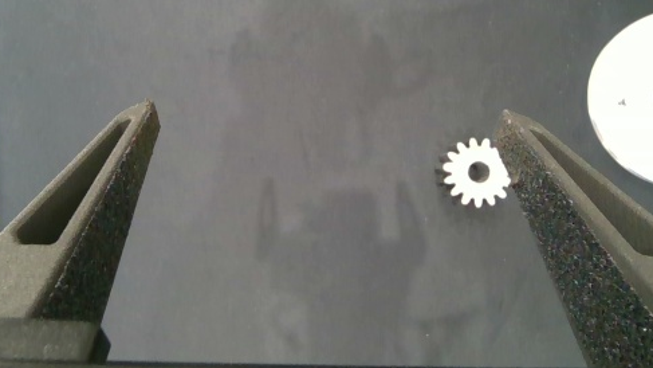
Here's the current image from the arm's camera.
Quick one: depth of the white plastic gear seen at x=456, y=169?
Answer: The camera depth at the white plastic gear seen at x=456, y=169 is 329 mm.
